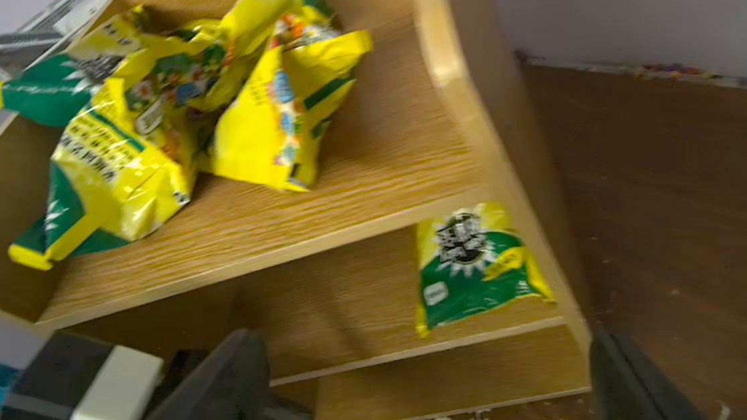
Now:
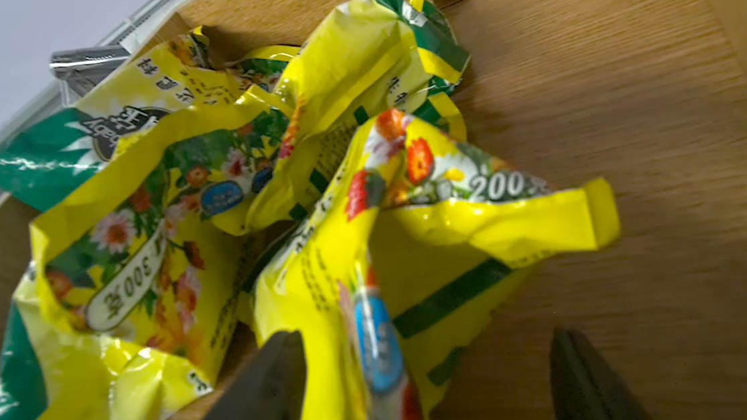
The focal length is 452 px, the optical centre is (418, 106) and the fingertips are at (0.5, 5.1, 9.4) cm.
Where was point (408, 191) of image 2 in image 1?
[294, 40]
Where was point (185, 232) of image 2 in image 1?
[167, 111]
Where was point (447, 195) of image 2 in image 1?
[310, 41]
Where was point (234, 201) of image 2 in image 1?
[195, 95]
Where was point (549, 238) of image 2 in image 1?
[350, 51]
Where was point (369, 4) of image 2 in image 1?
out of view
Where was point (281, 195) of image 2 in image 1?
[225, 88]
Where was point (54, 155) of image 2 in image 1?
[56, 83]
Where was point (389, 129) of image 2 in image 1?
[287, 20]
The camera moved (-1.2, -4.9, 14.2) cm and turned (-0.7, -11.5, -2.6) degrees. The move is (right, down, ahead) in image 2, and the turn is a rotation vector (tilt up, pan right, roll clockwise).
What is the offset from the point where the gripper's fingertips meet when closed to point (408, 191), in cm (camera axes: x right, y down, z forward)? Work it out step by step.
Same point in image 1: (294, 40)
Lens distortion: small, but non-square pixels can throw off triangulation
Depth by eye ≈ 8.5 cm
Right of the camera = (x - centre x) × depth / focal length = (408 - 418) × 8.5 / 452 = -0.2 cm
Down from the camera = (y - centre y) × depth / focal length = (191 - 106) × 8.5 / 452 = 1.6 cm
Offset = (right, down, depth) - fingertips = (-0.2, 1.6, 8.5) - (0.5, 5.1, 9.4) = (-0.7, -3.5, -0.9) cm
If I closed now, would that point be between the fingertips? no
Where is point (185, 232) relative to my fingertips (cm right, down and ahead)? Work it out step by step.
Same point in image 1: (167, 111)
Lens distortion: small
With the camera's turn undone = (167, 111) rotated by (0.7, 11.5, 2.6) degrees = (275, 97)
Shift in y = 97 - 232 = -135 px
Pixels from centre = 97 - 106 = -9 px
Depth = (focal length × move down - pixels from centre × move ahead) / shift = (452 × (-4.9) - (-9) × 14.2) / (-135) = (-2214.8 - (-127.8)) / (-135) = -2087 / (-135) = 15.5 cm
Right of the camera ≈ -8.1 cm
Down from the camera ≈ 4.0 cm
Offset = (right, down, depth) - fingertips = (-8.1, 4.0, 15.5) - (0.5, 5.1, 9.4) = (-8.6, -1.1, 6.1) cm
If I closed now, would that point be between the fingertips? no
